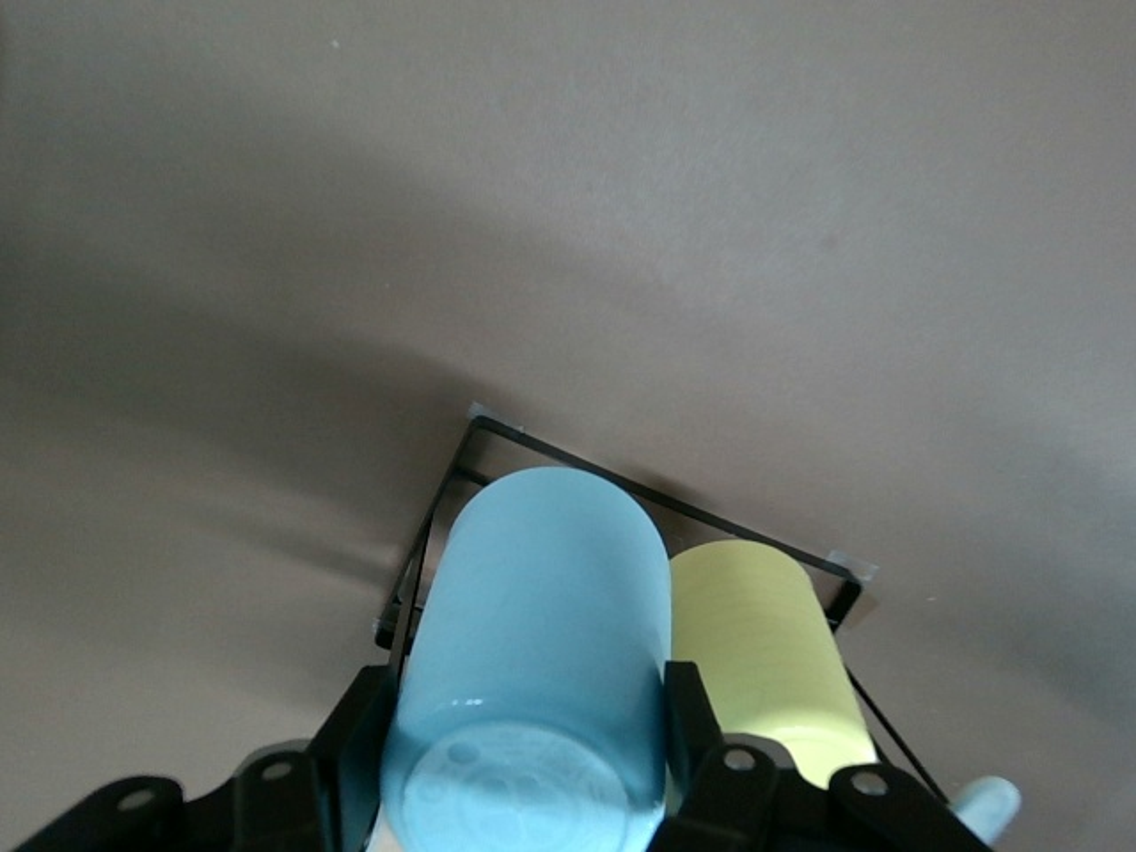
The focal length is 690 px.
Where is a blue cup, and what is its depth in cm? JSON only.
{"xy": [526, 746], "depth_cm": 12.0}
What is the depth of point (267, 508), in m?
0.330
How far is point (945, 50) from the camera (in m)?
0.293
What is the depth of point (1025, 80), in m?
0.301
